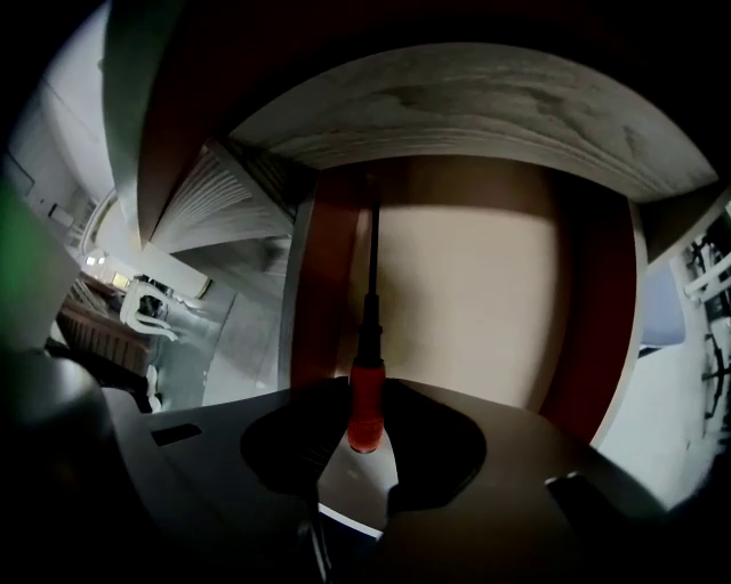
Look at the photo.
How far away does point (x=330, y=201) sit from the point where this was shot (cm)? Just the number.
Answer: 10.0
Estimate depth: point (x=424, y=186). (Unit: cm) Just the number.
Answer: 11.4
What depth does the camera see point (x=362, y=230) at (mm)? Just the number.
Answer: 133
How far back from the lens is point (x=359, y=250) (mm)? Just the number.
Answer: 134
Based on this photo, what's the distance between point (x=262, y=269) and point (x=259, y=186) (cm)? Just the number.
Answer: 72.9
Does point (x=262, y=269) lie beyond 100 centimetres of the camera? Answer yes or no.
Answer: no
